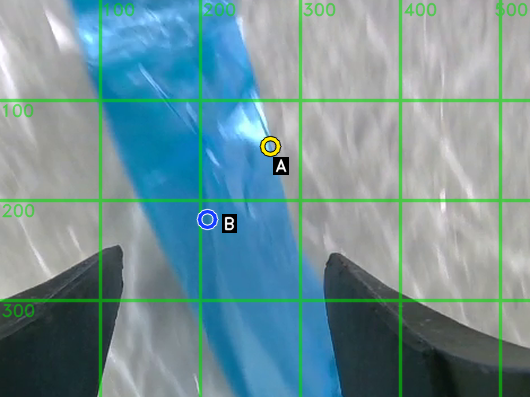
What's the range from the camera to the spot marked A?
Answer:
Around 31.3cm.
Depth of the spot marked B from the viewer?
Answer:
I'd estimate 29.0cm.
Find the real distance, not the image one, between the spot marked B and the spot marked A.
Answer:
Around 6.9cm, point to point.
